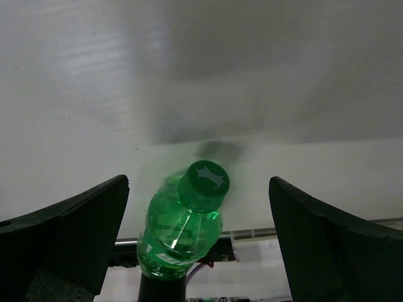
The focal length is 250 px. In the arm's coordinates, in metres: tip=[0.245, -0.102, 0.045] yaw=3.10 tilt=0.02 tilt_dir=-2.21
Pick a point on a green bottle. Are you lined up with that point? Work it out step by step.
Green bottle: pixel (183, 232)
Where the gripper would land: (198, 162)
Gap right in the image ≈ -0.011 m
Gap up in the image ≈ -0.048 m
Image right, in the arm's axes = (cos(yaw), sin(yaw)) = (cos(3.10), sin(3.10)) = (-0.999, 0.042)
Image up, in the arm's axes = (-sin(yaw), cos(yaw)) = (-0.042, -0.999)
Move = gap right · image right + gap up · image up = -0.011 · (-0.999, 0.042) + (-0.048) · (-0.042, -0.999) = (0.013, 0.047) m
Goal = tip + move = (0.245, -0.102) + (0.013, 0.047) = (0.258, -0.055) m
Length of the move = √(0.013² + 0.047²) = 0.049 m
Lined up (within 0.02 m)? 0.049 ≥ 0.02, so no
